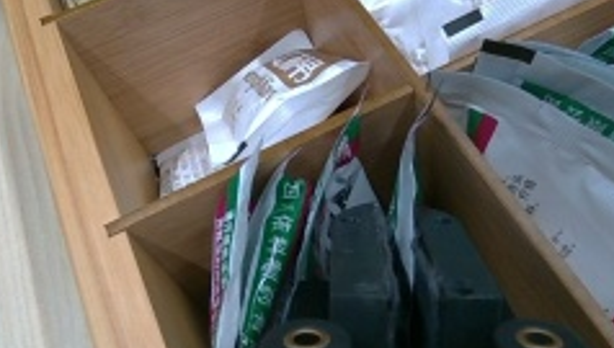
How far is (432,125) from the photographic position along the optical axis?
12.0cm

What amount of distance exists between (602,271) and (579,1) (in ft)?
0.221

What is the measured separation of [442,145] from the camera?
0.118 m

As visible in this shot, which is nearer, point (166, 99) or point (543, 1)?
point (543, 1)

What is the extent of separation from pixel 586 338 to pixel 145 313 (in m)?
0.078

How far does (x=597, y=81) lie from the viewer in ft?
0.348

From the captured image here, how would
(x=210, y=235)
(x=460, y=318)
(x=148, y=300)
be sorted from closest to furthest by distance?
1. (x=460, y=318)
2. (x=148, y=300)
3. (x=210, y=235)

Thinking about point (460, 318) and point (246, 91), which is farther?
point (246, 91)

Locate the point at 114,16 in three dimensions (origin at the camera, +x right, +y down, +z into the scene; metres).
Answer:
(-0.052, -0.043, 0.159)

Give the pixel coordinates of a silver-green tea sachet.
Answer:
[403, 197]

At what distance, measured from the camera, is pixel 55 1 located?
0.545ft

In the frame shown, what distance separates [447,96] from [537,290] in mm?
46

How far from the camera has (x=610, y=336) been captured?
0.087 meters

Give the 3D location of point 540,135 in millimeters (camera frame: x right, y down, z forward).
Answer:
(49, -8, 115)

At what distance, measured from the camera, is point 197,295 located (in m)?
0.142

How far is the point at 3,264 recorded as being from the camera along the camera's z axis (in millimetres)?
203

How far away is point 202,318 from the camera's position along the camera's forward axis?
0.466 feet

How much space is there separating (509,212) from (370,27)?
0.056 meters
